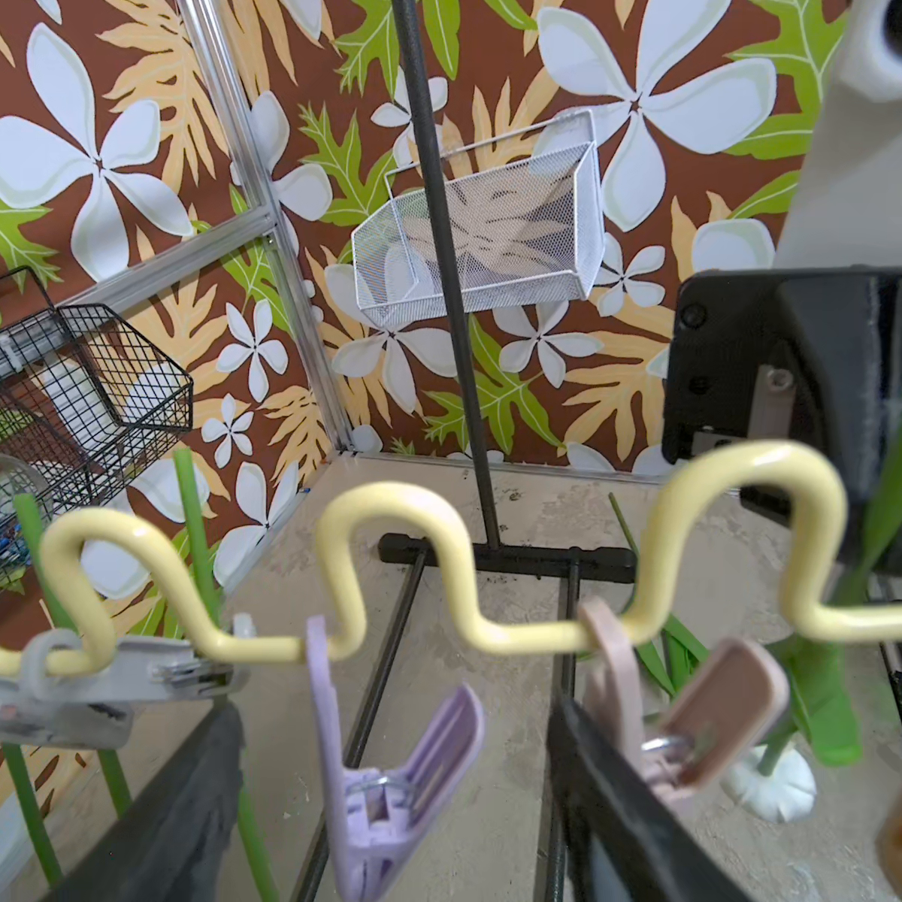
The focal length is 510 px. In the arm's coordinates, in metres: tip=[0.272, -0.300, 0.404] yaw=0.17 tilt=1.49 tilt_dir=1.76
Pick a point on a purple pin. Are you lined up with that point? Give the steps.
Purple pin: pixel (388, 782)
Going straight down, the gripper lands at: (411, 754)
Error right in the image ≈ -0.002 m
Error up in the image ≈ -0.008 m
Image right, in the arm's axes = (cos(yaw), sin(yaw)) = (cos(0.17), sin(0.17)) = (0.986, 0.169)
Image up, in the arm's axes = (-sin(yaw), cos(yaw)) = (-0.169, 0.986)
Move = error right × image right + error up × image up = -0.002 × (0.986, 0.169) + (-0.008) × (-0.169, 0.986) = (-0.001, -0.008) m
New position = tip + move = (0.272, -0.300) + (-0.001, -0.008) = (0.271, -0.308) m
Distance to move = √((-0.001)² + (-0.008)²) = 0.008 m
Lined up (within 0.02 m)? 0.008 < 0.02, so yes
